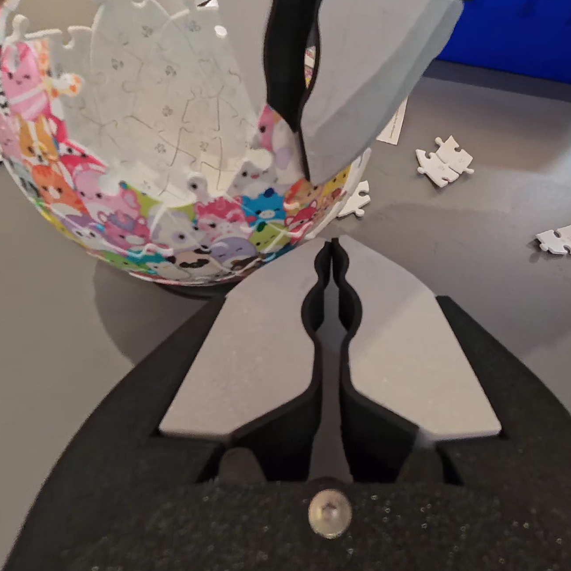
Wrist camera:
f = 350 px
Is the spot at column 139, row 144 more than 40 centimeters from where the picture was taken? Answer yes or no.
No.

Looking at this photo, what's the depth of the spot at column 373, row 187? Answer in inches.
9.3 inches.

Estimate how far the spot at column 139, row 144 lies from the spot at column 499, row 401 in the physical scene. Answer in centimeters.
18.7 centimeters.

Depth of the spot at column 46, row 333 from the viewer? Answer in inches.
7.2 inches.

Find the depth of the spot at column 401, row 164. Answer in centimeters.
24.9 centimeters.

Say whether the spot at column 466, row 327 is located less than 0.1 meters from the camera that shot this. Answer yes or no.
Yes.

